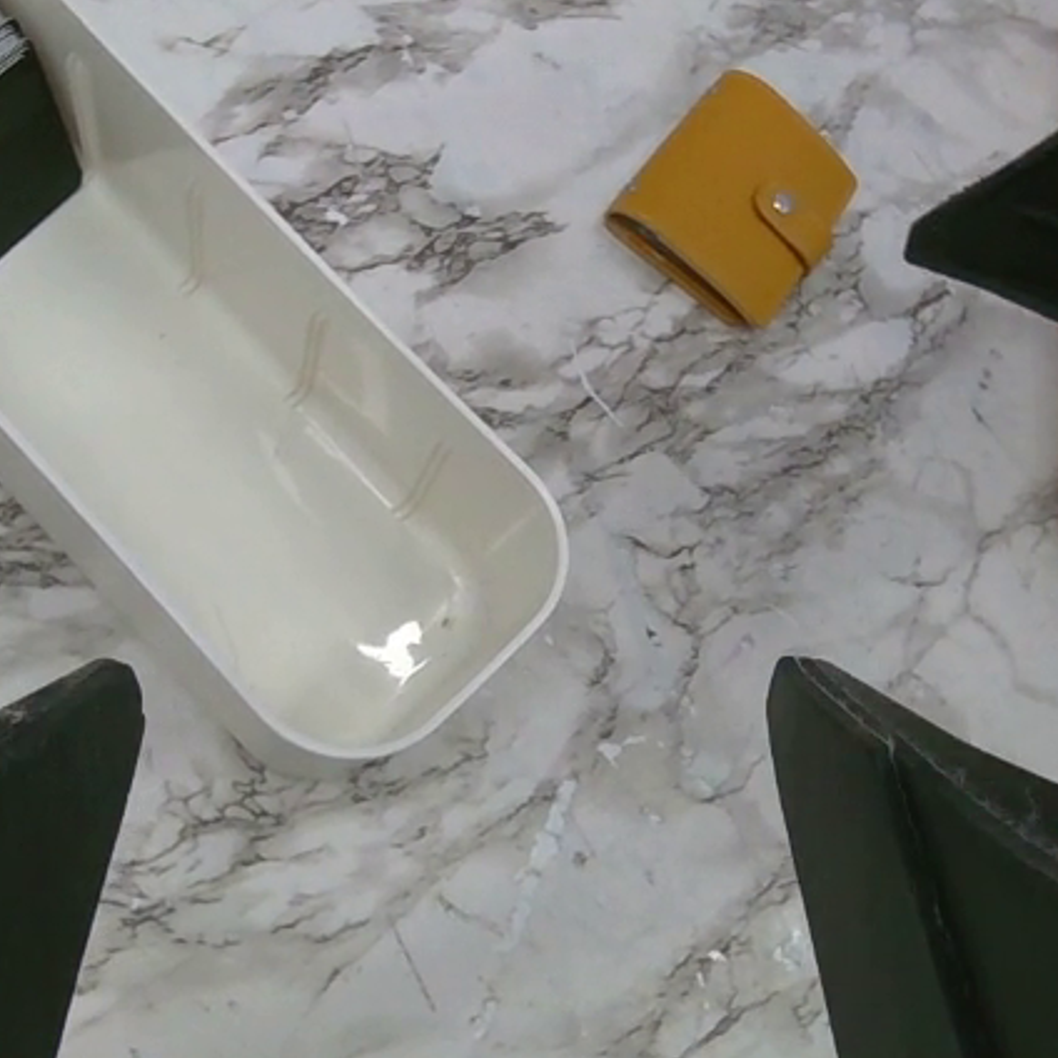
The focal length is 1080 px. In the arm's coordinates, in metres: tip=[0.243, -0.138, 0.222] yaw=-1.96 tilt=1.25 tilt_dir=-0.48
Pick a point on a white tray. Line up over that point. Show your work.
White tray: at (285, 497)
Where the gripper would land: (302, 841)
Offset right in the picture ≈ -0.014 m
Offset up in the picture ≈ 0.112 m
Picture right, in the arm's axes = (cos(yaw), sin(yaw)) = (cos(-1.96), sin(-1.96)) = (-0.379, -0.925)
Picture up, in the arm's axes = (-sin(yaw), cos(yaw)) = (0.925, -0.379)
Move = offset right * picture right + offset up * picture up = -0.014 * (-0.379, -0.925) + 0.112 * (0.925, -0.379) = (0.109, -0.029) m
New position = tip + move = (0.243, -0.138) + (0.109, -0.029) = (0.352, -0.167) m
Length of the move = sqrt(0.109^2 + (-0.029)^2) = 0.113 m
Lined up before moving (within 0.02 m)? 0.113 >= 0.02, so no
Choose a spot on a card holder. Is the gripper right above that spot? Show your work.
Card holder: at (732, 203)
Where the gripper would land: (302, 841)
Offset right in the picture ≈ 0.156 m
Offset up in the picture ≈ 0.257 m
Picture right, in the arm's axes = (cos(yaw), sin(yaw)) = (cos(-1.96), sin(-1.96)) = (-0.379, -0.925)
Picture up, in the arm's axes = (-sin(yaw), cos(yaw)) = (0.925, -0.379)
Move = offset right * picture right + offset up * picture up = 0.156 * (-0.379, -0.925) + 0.257 * (0.925, -0.379) = (0.179, -0.242) m
New position = tip + move = (0.243, -0.138) + (0.179, -0.242) = (0.422, -0.380) m
Length of the move = sqrt(0.179^2 + (-0.242)^2) = 0.301 m
Lined up (within 0.02 m)? 0.301 >= 0.02, so no
